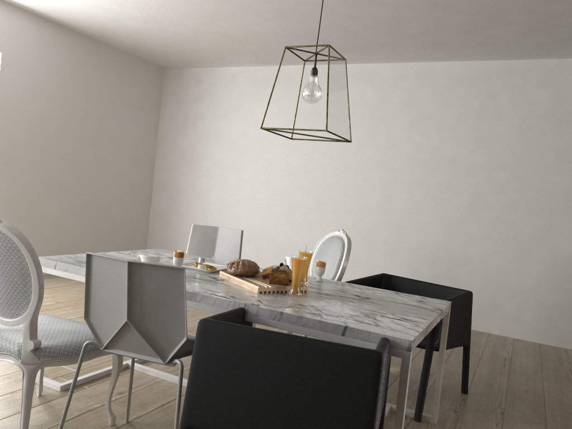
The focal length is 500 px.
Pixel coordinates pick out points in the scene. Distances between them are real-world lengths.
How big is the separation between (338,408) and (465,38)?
3.39 metres

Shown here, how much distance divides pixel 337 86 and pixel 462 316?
4.55ft

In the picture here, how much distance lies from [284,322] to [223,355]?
34cm

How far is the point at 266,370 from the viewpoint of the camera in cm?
144

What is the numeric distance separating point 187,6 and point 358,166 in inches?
83.7

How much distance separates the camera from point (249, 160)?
17.8 ft

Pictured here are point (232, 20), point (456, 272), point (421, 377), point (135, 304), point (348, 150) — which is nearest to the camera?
point (135, 304)

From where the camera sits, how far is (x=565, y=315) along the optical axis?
4.07 m

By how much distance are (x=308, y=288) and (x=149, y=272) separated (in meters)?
0.83

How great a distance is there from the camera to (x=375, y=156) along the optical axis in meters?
4.80

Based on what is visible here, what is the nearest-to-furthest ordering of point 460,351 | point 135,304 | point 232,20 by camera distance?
point 135,304 < point 460,351 < point 232,20

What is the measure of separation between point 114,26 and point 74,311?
259 cm

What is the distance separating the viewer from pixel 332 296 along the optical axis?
2.15m

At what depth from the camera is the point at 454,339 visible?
2550 mm

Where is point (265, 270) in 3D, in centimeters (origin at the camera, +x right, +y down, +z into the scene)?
(-10, 25, 225)

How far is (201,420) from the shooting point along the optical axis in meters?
1.46

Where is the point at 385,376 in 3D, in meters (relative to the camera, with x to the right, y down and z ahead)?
(0.30, 0.50, 1.52)

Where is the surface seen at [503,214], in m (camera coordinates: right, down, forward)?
(1.88, 0.00, 4.28)

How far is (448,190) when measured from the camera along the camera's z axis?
4.49 m

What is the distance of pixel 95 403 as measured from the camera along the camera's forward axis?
217 cm

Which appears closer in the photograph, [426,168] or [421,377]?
[421,377]

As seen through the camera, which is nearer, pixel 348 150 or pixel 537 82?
pixel 537 82
